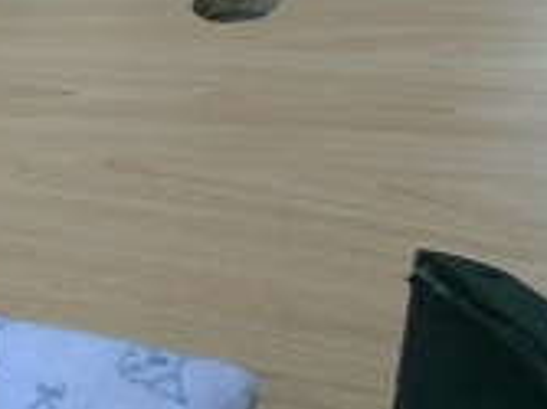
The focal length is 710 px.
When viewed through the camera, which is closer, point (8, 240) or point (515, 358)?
point (515, 358)

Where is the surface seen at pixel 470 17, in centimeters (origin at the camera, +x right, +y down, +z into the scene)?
(9.6, -9.4, 39.4)

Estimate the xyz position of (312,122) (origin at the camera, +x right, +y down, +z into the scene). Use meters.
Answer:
(0.015, -0.035, 0.323)

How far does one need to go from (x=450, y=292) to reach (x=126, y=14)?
0.353 meters

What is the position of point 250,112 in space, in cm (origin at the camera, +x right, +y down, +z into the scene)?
(-1.2, -4.1, 32.9)

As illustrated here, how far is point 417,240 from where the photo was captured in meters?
0.268

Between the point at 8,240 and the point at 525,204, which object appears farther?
the point at 525,204

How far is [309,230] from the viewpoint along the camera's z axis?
0.888 ft

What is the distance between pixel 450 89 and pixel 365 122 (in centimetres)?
4.6

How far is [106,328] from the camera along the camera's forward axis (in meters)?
0.231

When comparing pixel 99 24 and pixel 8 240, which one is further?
pixel 99 24

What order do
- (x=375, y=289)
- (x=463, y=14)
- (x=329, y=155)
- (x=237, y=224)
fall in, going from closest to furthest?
1. (x=375, y=289)
2. (x=237, y=224)
3. (x=329, y=155)
4. (x=463, y=14)

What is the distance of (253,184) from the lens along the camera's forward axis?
0.952 ft

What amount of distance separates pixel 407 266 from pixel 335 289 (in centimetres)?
2.7

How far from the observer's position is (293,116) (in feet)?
1.075

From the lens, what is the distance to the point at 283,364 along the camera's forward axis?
8.81 inches

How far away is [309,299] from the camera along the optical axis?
0.245 m

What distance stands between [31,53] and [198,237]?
0.579 feet

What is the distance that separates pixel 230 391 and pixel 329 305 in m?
0.069

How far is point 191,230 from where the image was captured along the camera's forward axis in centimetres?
26.9

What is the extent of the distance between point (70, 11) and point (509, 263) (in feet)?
0.926

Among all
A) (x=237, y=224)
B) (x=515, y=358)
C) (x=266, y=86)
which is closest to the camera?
(x=515, y=358)

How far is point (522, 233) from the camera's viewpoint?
0.271m
